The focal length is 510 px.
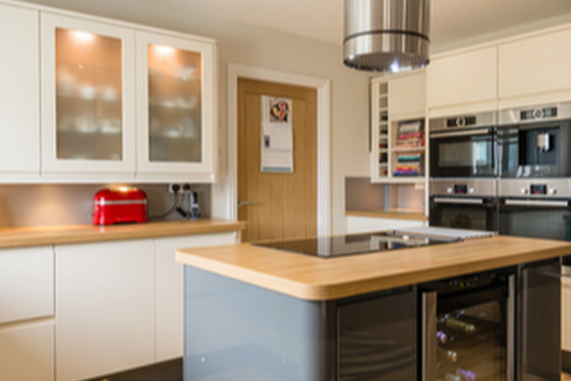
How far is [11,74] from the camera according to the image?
9.17 feet

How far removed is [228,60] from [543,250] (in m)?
2.73

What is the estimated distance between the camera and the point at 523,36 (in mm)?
3021

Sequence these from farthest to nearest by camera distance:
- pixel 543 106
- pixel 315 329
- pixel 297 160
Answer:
1. pixel 297 160
2. pixel 543 106
3. pixel 315 329

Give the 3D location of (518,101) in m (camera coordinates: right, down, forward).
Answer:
(1.48, -0.57, 3.07)

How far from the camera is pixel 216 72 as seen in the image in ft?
11.3

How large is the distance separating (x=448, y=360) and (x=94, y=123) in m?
2.33

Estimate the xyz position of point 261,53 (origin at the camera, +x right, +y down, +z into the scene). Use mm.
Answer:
(-169, -1070, 4026)

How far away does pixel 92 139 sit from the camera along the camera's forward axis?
10.0 ft

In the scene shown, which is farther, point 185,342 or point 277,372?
point 185,342

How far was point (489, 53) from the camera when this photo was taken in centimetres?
324

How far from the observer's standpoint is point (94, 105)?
305 centimetres

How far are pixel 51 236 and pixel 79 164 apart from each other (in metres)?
0.47

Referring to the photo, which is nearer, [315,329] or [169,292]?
[315,329]

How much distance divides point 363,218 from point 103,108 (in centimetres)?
227

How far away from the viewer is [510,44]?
3.10 m

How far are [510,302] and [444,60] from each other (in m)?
2.25

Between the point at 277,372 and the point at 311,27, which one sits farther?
the point at 311,27

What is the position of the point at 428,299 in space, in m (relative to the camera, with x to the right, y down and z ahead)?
(0.43, 0.32, 1.49)

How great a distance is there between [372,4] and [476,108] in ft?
5.90

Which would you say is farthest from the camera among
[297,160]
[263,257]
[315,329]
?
[297,160]

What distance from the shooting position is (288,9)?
3591mm

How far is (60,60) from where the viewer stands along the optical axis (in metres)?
2.94
